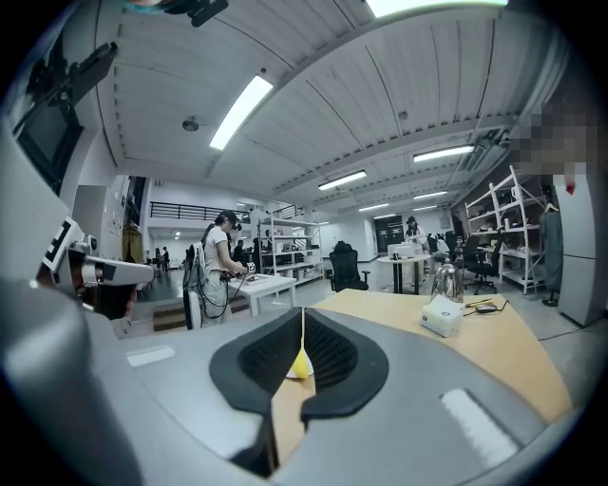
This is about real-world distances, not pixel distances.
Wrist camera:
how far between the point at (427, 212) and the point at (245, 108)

5.75 m.

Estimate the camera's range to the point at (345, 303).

0.78 m.

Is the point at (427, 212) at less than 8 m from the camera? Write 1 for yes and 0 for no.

1

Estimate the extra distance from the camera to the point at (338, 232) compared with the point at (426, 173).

2.37 m.

